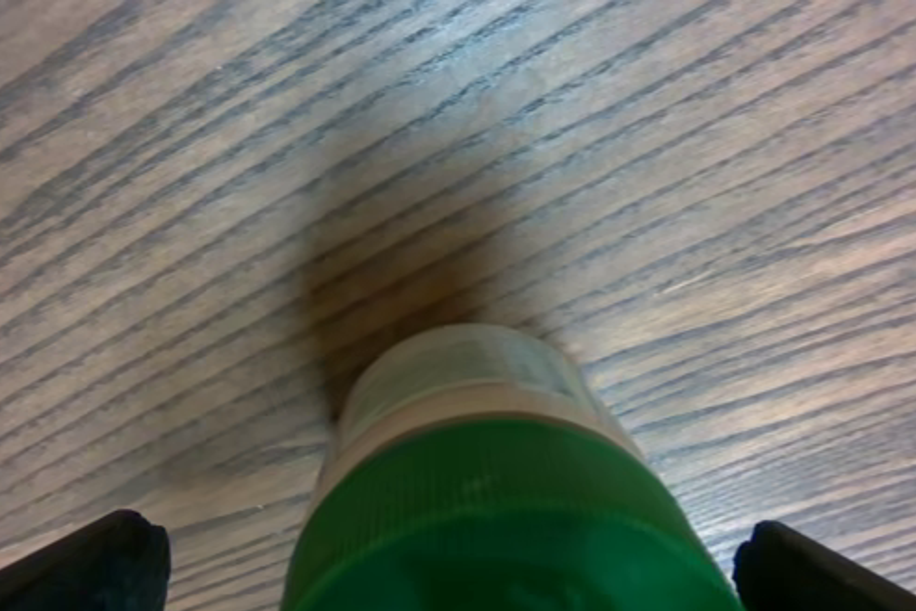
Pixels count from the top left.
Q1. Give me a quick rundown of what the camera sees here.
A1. A container with a green ribbed cap is at the bottom centre of the frame, over a brownish-grey wood surface. Dark gripper tips show at the lower left and lower right, on either side of it. A brownish shadow falls on the wood just beyond the container.

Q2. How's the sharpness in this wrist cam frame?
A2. A bit soft and blurry

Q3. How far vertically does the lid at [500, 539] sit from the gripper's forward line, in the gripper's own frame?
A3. 21 millimeters up

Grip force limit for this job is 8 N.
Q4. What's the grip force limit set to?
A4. The grip force limit is 8 N.

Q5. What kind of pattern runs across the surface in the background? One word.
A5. Grain

